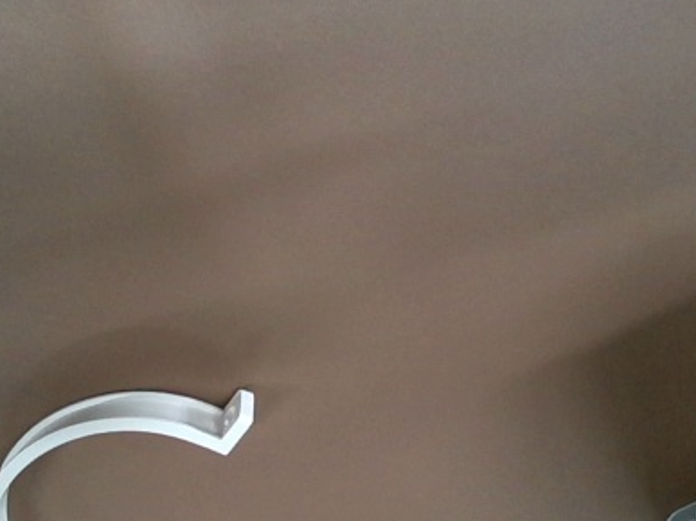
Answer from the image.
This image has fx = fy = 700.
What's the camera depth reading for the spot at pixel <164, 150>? 305 mm
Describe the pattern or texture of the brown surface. Plain, with no distinct pattern
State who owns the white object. Can't tell from the photo
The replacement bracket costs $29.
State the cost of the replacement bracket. $29
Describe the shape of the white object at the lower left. A curved arc with an angled end
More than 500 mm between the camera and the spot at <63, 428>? No
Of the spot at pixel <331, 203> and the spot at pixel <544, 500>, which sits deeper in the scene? The spot at pixel <544, 500>
